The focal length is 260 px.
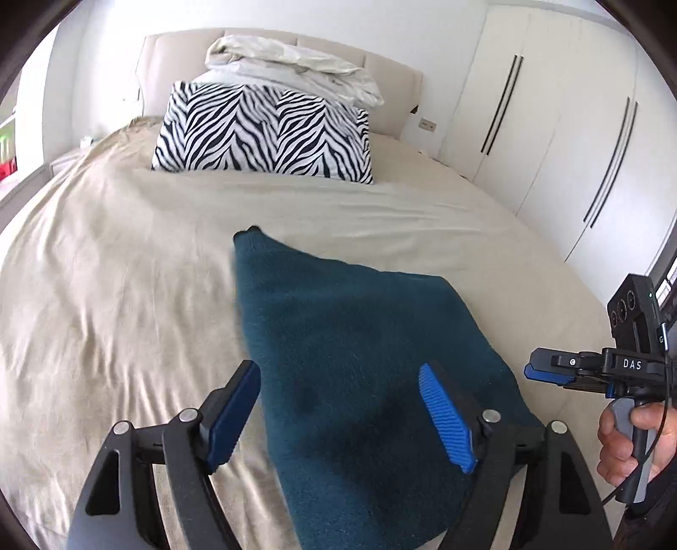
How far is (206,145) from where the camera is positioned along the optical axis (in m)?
0.48

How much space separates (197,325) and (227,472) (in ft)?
0.48

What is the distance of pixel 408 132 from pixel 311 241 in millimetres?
1898

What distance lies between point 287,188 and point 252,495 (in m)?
0.53

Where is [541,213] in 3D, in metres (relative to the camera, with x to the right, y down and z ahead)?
(1.316, -0.500, 1.241)

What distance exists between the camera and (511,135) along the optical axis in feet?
4.19

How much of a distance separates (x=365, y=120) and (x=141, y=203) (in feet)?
2.08

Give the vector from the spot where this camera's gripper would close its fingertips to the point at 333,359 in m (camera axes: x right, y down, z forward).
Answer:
(-0.004, 0.019, 0.067)

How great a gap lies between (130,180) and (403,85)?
5.911 feet

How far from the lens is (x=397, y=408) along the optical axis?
18.0cm

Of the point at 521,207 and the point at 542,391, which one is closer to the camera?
the point at 542,391

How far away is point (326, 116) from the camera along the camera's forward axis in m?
0.58

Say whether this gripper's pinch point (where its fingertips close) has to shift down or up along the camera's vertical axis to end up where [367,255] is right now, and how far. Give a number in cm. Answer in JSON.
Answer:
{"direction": "up", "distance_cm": 8.9}

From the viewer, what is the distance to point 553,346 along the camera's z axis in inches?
13.42

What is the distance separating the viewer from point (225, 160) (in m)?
0.51

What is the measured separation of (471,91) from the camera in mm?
1416

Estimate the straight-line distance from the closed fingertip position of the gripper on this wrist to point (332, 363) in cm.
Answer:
6.8

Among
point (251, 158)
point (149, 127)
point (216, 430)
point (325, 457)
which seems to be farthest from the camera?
point (149, 127)

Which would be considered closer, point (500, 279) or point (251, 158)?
point (500, 279)

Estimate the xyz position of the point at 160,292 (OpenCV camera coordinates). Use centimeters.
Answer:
(-20.2, 0.1, 24.4)

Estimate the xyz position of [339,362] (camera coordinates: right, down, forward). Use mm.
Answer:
(1, 56, 197)

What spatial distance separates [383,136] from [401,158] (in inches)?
23.03

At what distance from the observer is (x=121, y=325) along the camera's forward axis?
0.654 ft

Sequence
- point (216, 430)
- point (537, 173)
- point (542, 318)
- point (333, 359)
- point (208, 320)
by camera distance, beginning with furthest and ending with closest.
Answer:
point (537, 173)
point (542, 318)
point (208, 320)
point (333, 359)
point (216, 430)

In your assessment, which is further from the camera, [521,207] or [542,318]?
[521,207]

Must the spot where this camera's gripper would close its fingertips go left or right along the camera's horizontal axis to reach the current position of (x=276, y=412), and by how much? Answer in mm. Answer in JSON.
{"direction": "left", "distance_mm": 46}

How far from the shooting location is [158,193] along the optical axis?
0.39 m
